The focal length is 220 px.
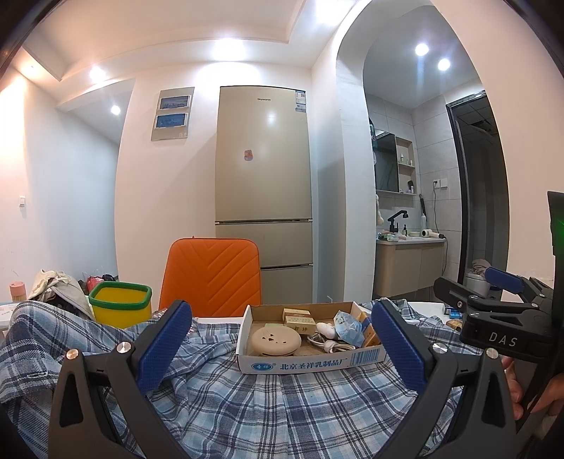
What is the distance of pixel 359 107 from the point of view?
1293 millimetres

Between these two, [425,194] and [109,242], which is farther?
[109,242]

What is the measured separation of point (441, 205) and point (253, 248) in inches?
78.48

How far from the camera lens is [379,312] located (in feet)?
0.324

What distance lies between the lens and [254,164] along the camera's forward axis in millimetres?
1098

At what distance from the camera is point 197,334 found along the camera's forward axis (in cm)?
38.6

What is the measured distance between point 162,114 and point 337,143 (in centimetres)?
143.4

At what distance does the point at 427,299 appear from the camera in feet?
6.076

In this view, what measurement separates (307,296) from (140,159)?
162.8 cm

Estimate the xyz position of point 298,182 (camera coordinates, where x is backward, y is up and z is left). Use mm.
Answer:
(-1158, 304, -88)

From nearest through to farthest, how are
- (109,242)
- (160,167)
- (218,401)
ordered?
(218,401) < (160,167) < (109,242)

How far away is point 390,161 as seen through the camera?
181.0 cm

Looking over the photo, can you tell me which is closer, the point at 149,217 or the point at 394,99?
the point at 149,217

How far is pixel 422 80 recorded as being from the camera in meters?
1.344

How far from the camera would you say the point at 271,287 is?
1.164 meters

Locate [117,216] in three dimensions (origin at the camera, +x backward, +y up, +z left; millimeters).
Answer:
(-1387, 178, 1338)

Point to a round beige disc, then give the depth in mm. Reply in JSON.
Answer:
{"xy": [276, 339], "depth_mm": 327}

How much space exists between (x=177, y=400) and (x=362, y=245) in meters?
1.347
